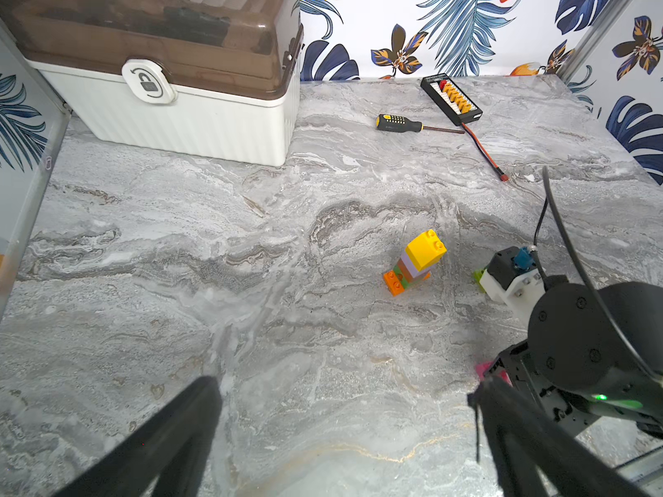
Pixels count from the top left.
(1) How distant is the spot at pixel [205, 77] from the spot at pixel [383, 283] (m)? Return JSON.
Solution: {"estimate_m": 0.344}
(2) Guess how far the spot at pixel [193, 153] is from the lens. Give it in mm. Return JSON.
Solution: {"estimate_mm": 473}
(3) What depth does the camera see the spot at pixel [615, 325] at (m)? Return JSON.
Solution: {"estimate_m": 0.138}
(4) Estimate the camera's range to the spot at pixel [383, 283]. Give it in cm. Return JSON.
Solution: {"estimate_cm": 39.6}
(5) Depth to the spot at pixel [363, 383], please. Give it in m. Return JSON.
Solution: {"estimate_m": 0.339}
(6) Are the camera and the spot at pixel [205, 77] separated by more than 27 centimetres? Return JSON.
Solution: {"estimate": true}
